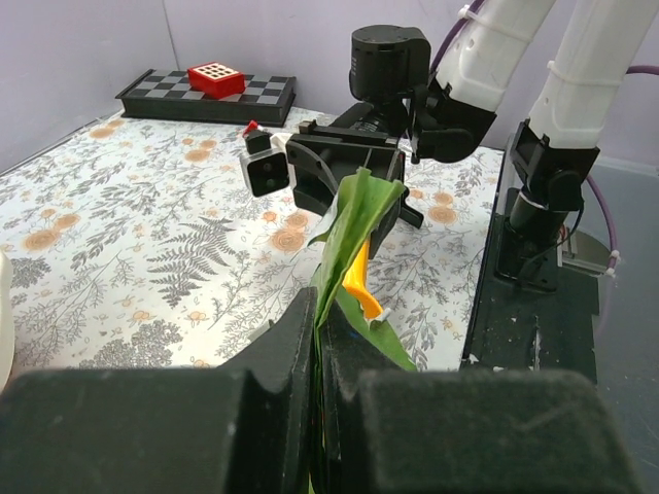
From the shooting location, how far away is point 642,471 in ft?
1.063

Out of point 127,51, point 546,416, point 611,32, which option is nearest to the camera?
point 546,416

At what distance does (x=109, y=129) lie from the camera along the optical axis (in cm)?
73.2

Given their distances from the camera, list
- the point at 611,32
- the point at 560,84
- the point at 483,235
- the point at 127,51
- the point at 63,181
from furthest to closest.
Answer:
the point at 127,51, the point at 63,181, the point at 483,235, the point at 560,84, the point at 611,32

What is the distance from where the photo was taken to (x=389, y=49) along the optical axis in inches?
13.85

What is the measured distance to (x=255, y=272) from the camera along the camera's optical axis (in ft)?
1.565

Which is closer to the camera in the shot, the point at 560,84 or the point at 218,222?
the point at 560,84

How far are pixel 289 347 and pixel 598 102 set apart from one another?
43.0cm

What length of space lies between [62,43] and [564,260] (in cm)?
85.6

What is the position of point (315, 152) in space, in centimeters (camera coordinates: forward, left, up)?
(34.5, 0.5, 8.4)

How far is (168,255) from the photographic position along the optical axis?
493 mm

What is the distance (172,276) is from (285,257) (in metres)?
0.134

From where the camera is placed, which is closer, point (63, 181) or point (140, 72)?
point (63, 181)

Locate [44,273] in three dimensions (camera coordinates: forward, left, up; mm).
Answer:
(467, 324, -26)

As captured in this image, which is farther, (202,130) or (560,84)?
(202,130)

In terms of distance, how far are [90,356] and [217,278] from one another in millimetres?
149

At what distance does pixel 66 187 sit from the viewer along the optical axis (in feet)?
1.952

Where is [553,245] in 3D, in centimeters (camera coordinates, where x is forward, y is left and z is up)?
(50.7, -29.4, 0.7)

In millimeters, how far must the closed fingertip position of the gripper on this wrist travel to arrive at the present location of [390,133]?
283

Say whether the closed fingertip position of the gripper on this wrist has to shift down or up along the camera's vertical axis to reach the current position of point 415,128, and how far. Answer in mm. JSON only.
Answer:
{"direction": "up", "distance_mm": 141}

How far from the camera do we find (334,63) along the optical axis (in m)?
0.788

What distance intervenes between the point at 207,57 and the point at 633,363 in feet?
3.029

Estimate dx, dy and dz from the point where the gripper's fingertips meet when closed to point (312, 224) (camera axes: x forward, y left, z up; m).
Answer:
(0.395, 0.011, 0.053)

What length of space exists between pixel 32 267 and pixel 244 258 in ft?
0.822

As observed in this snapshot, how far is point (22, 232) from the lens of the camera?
0.520 m

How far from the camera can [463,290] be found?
464mm

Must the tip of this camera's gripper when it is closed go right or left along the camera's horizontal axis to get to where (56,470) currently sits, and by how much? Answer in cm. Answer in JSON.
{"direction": "left", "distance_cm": 1.7}
